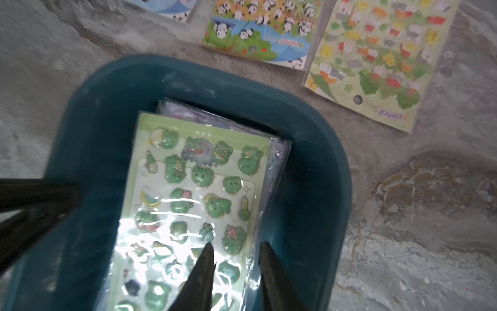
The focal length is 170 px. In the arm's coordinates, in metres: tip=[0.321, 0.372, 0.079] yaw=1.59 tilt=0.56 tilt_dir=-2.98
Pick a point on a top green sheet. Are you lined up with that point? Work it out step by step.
Top green sheet: pixel (188, 175)
Where the gripper would land: (244, 233)
Offset right in the picture ≈ -0.041 m
Offset up in the picture ≈ 0.039 m
Picture right, in the arm's axes = (cos(yaw), sin(yaw)) = (cos(1.59), sin(1.59)) = (-0.019, 1.000)
Picture up, in the arm's axes = (-sin(yaw), cos(yaw)) = (-1.000, -0.019)
Move = offset right × picture right + offset up × picture up = -0.041 × (-0.019, 1.000) + 0.039 × (-1.000, -0.019) = (-0.038, -0.042) m
New position = tip + move = (0.321, 0.372) + (-0.038, -0.042) = (0.283, 0.330) m
Length of the move = √((-0.038)² + (-0.042)²) = 0.057 m
Lined up (within 0.02 m)? 0.057 ≥ 0.02, so no
